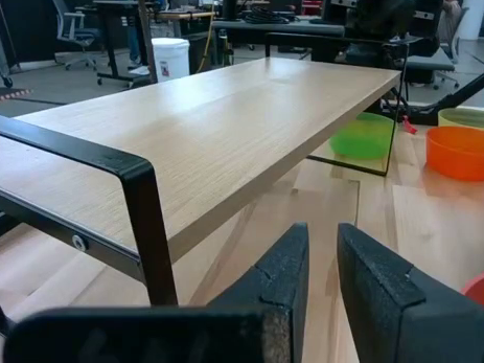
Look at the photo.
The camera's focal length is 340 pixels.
- Does the end effector need a leftward or rightward shift to align with the lime green bowl at pixel [363, 141]?
= right
- How close are the fingertips to the orange plastic bowl at pixel [462, 160], distance-wise? In cm, please. Leave out the unit.
= 42.9
- From where this photo was taken, how far away is the lime green bowl at pixel [363, 141]? In cm, please. Leave out the unit.
= 53.0
